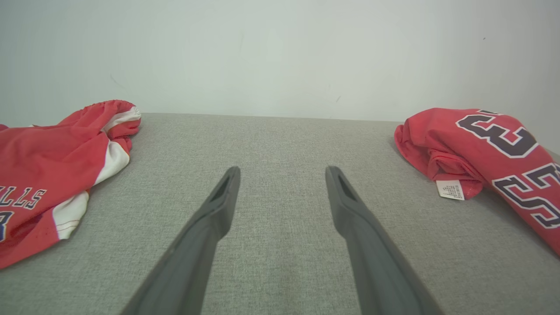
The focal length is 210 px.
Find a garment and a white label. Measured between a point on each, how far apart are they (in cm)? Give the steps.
Garment: at (61, 158), depth ≈ 21.8 cm
White label: at (449, 190), depth ≈ 25.4 cm
Offset in the image plane ≈ 45.1 cm
Depth offset = 25.4 - 21.8 = 3.6 cm
Straight-line distance = √(offset in the image plane² + depth offset²) = √(45.1² + 3.6²) = 45.2 cm
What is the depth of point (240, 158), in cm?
28.1
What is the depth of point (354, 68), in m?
0.555
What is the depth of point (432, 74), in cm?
58.2
